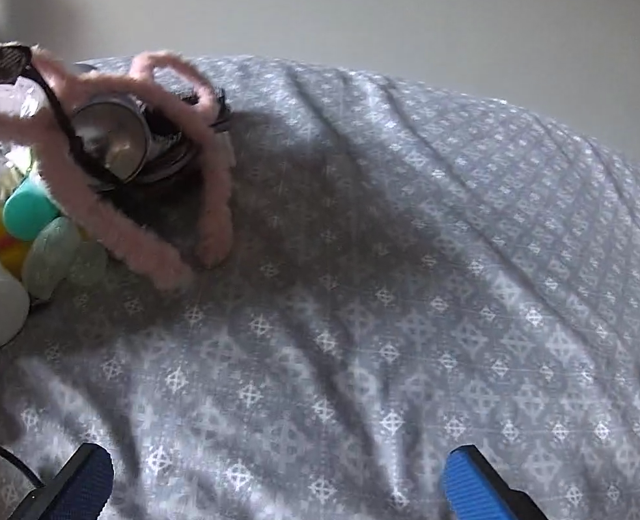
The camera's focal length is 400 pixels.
When you look at this photo, can you tell me which of the two, the surface at (x=357, y=418) or the surface at (x=232, y=265), is positioned farther away from the camera that took it? Answer: The surface at (x=232, y=265).
Which is more close to camera, the surface at (x=319, y=122) or the surface at (x=350, y=427)? Answer: The surface at (x=350, y=427).
Estimate, in the real 3D scene, the distance from the surface at (x=232, y=265) to the surface at (x=319, y=122). A rough figure will do. Answer: ~20 centimetres.
The surface at (x=350, y=427) to the surface at (x=135, y=80), how far? A rough figure will do. Answer: ~25 centimetres.
For the log: distance between the surface at (x=471, y=392) and the surface at (x=357, y=418)? A rough figure will do. Answer: ~7 centimetres.
Estimate how far from the lens the surface at (x=471, y=392) is. A rough figure will do. Answer: ~20 centimetres.
What depth does the camera see the surface at (x=445, y=388) at? A rough figure will do. Answer: ~20 centimetres.
